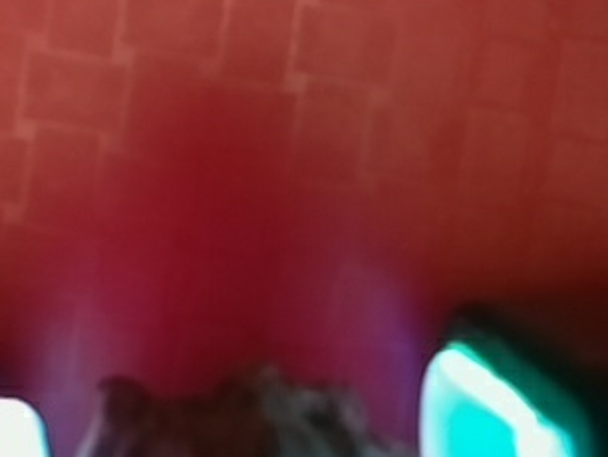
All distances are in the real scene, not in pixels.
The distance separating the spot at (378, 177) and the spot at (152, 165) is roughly 0.024 m.
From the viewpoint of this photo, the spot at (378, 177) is 0.070 m away.
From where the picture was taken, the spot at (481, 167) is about 0.072 m away.
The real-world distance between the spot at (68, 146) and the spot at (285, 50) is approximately 0.024 m.
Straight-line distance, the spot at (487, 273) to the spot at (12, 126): 0.052 m.
